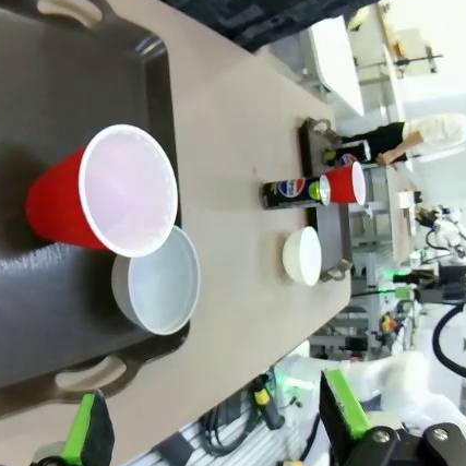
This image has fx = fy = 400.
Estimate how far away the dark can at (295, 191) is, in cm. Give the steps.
Actual span ≈ 4.8 cm
Edge pixels: (294, 179), (297, 206)
Span in pixels = √((297 - 294)² + (206 - 179)²) = 27 px
Distance = focal length × actual span / span in pixels = 400 × 4.8 / 27 = 71.1 cm
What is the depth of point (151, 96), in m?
0.48
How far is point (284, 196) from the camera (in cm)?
67.8
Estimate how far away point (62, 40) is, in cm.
37.8
